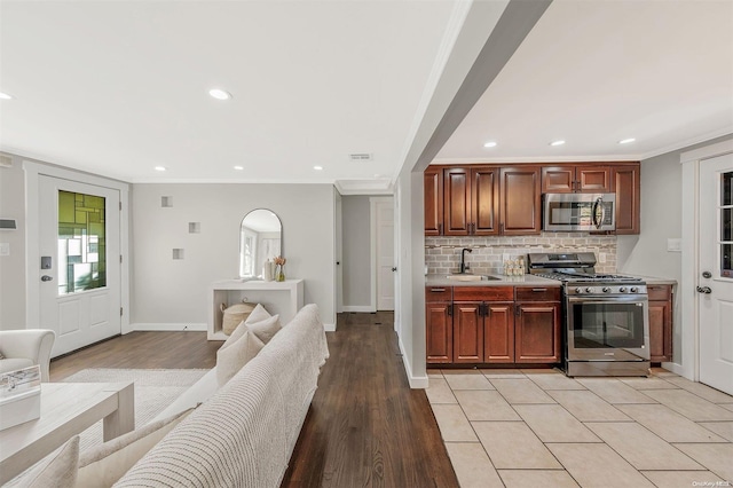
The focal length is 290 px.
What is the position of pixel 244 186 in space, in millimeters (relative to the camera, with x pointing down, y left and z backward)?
(-883, 1862, -4500)

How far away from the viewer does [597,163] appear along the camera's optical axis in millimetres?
3332

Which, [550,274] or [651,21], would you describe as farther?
[550,274]

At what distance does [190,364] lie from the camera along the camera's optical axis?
3.26m

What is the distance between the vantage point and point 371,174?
420 centimetres

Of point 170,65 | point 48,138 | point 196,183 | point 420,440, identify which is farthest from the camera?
point 196,183

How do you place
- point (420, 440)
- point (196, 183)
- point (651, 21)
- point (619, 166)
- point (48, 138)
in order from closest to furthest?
point (651, 21) < point (420, 440) < point (48, 138) < point (619, 166) < point (196, 183)

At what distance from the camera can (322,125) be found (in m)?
2.44

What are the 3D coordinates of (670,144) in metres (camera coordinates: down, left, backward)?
(-0.99, -3.03, -2.94)

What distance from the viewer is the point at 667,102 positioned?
208 centimetres

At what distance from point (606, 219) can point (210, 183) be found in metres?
5.24

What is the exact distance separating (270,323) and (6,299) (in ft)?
10.4

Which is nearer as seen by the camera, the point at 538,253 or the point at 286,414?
the point at 286,414

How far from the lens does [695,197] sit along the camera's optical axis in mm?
2775

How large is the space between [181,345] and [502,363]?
3.91 m

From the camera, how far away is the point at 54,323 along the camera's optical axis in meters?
3.43

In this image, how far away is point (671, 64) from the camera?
163cm

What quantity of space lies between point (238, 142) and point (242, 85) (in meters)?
1.15

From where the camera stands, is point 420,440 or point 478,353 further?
point 478,353

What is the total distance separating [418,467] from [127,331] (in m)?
4.66

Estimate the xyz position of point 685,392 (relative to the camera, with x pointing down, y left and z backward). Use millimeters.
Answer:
(1301, -2798, -2586)

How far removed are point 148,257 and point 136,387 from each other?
2.38 metres

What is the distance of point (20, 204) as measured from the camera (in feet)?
10.4
